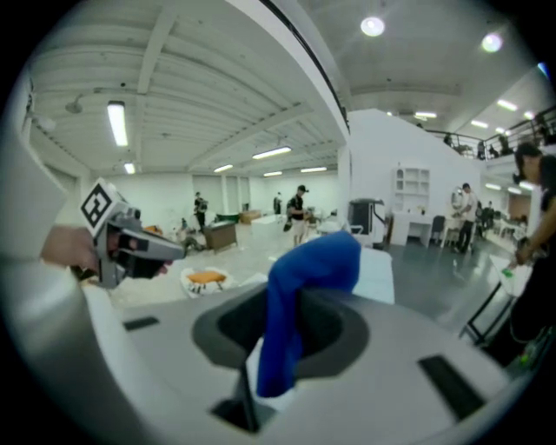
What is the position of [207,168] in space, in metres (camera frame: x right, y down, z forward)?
(-3.245, -2.171, 4.943)

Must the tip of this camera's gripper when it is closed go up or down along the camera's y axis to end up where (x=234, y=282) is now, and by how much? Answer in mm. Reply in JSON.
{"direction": "down", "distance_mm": 898}

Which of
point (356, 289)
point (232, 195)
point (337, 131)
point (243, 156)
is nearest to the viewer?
point (356, 289)

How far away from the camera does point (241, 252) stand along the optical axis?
3.421 metres

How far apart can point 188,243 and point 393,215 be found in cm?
547.6

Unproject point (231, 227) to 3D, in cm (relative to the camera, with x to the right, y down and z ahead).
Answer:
(-144.5, 24.5, 353.1)

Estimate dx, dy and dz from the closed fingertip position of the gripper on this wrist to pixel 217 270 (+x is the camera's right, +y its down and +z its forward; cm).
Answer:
(-113.7, 86.5, 195.6)

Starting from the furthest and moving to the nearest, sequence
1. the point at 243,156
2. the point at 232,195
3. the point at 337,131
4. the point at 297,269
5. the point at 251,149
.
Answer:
the point at 232,195 > the point at 243,156 > the point at 251,149 > the point at 337,131 > the point at 297,269

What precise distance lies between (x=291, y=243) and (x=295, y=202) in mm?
1482

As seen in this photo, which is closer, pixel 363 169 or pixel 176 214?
pixel 363 169

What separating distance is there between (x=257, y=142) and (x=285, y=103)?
67.34 inches

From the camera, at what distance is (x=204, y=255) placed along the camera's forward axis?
3.114 meters

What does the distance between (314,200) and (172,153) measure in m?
6.004

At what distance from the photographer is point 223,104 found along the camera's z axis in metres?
1.420

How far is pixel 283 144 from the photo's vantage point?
11.194 ft

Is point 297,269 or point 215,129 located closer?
point 297,269

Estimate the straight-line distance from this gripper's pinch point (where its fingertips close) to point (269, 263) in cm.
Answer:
292.5

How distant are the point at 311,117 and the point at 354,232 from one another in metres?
2.325

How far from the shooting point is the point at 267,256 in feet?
10.480

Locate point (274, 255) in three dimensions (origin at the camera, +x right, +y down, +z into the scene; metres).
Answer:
(-0.194, 0.945, 3.214)

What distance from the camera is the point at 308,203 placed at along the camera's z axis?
6639mm

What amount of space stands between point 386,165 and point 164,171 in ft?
24.317

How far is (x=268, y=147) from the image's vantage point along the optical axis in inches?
139.05

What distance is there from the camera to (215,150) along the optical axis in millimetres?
3019

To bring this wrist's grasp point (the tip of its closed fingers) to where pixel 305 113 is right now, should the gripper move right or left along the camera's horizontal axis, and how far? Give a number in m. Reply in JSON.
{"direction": "right", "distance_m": 0.331}

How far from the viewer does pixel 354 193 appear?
10.938 feet

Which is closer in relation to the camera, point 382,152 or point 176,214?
point 382,152
